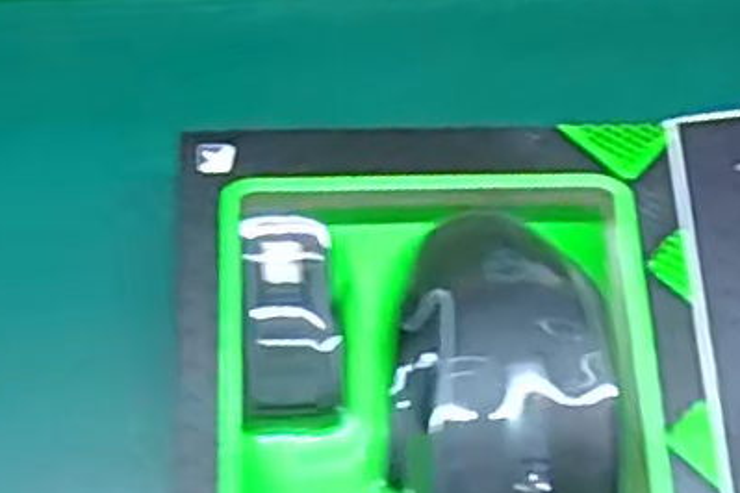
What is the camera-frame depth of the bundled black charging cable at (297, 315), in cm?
33.6
